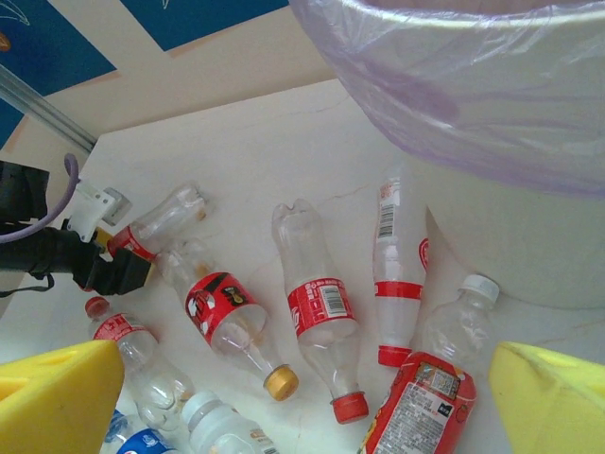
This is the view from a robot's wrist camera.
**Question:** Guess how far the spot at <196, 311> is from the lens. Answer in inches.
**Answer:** approx. 16.1 in

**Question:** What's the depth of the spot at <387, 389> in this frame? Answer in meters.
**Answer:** approx. 0.347 m

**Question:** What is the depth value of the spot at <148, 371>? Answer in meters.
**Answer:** approx. 0.423 m

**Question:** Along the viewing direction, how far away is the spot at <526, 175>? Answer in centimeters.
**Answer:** approx. 14.8 cm

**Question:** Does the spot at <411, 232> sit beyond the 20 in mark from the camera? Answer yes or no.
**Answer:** no

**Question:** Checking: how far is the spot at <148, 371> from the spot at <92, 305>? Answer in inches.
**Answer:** approx. 6.7 in

